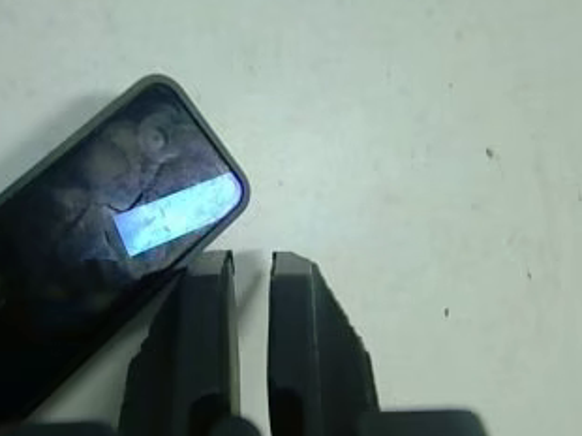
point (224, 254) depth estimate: 0.11 m
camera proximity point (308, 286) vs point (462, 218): point (308, 286)
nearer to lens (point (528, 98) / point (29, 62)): point (29, 62)
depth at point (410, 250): 0.14 m
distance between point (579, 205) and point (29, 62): 0.15 m
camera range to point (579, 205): 0.17 m
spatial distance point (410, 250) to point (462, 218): 0.02 m
